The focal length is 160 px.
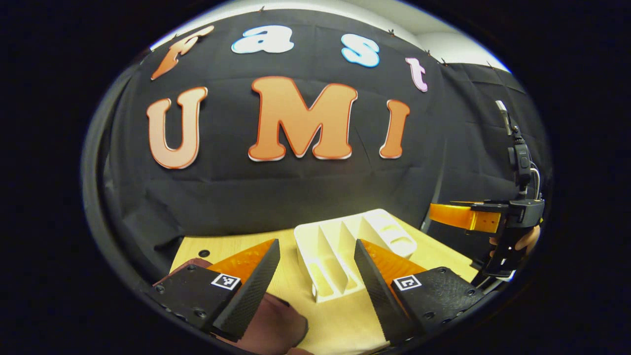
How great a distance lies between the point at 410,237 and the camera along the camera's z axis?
415 mm

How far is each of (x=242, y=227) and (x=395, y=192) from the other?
31.37 inches

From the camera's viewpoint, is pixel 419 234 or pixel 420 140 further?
pixel 420 140

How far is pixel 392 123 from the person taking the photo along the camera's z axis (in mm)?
597

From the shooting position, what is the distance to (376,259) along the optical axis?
9.7 cm

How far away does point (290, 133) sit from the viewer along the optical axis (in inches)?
19.25

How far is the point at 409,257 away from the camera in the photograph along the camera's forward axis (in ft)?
1.302

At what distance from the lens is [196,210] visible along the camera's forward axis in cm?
49.1

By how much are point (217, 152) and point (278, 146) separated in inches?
8.41

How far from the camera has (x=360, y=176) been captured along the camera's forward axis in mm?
664

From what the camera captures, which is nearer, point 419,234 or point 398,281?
point 398,281

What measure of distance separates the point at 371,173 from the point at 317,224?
372 mm

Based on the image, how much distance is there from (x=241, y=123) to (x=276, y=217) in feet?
1.434

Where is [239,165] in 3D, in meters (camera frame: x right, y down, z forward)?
(-0.250, -0.057, 0.487)

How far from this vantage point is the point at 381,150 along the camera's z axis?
633 millimetres

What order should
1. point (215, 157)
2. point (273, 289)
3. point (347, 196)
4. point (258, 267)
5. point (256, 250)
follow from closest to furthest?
1. point (258, 267)
2. point (256, 250)
3. point (273, 289)
4. point (215, 157)
5. point (347, 196)

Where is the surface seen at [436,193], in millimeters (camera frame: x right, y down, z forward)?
(942, 110, 946)
